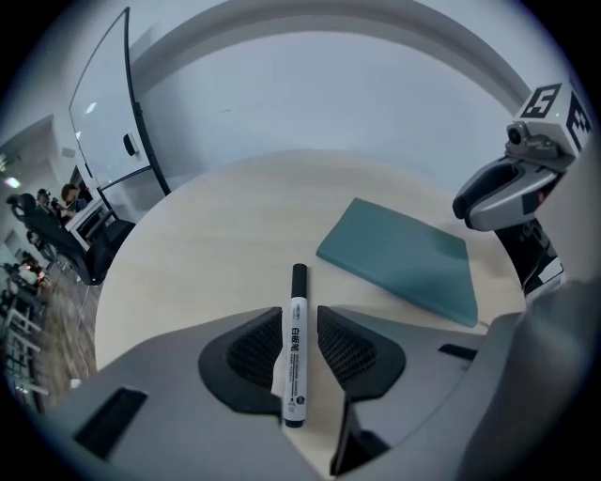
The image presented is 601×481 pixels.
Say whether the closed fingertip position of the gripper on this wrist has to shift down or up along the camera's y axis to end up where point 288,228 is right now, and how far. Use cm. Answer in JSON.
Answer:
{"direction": "up", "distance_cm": 7.1}

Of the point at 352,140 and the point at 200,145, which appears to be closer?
the point at 352,140

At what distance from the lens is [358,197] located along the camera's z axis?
28.4 cm

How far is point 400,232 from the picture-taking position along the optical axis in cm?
19.6

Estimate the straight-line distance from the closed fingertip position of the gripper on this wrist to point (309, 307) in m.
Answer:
0.028

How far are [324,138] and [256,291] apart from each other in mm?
734

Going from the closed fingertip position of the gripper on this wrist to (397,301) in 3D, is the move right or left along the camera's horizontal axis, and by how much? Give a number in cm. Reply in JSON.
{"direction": "right", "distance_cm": 9.8}

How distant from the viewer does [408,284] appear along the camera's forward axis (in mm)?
137

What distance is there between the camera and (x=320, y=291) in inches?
5.73

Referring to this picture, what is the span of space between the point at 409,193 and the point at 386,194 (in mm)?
89

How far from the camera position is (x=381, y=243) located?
184 millimetres

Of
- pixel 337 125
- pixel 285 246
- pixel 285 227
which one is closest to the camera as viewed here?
pixel 285 246

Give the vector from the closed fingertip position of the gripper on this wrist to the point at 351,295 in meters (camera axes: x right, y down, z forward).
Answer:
(0.046, 0.006, 0.031)

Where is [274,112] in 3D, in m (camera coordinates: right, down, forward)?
(-0.123, -0.610, 0.538)

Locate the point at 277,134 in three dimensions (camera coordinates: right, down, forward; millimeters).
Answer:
(-116, -530, 617)

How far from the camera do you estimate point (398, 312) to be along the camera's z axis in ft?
0.400

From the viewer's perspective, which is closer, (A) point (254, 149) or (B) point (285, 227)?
(B) point (285, 227)

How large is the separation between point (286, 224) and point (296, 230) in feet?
0.074

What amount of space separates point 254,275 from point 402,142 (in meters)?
0.848

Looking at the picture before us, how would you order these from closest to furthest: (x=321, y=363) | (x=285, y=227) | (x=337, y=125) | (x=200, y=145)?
(x=321, y=363), (x=285, y=227), (x=337, y=125), (x=200, y=145)

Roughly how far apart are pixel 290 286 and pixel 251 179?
0.340 m

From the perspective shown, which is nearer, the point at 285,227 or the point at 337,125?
the point at 285,227

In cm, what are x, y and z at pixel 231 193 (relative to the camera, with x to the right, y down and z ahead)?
(-16.7, -11.1, 31.6)

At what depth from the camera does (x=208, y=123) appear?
578mm

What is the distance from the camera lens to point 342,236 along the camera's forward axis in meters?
0.193

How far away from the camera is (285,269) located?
16.7cm

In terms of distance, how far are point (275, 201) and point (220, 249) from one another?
14.3cm
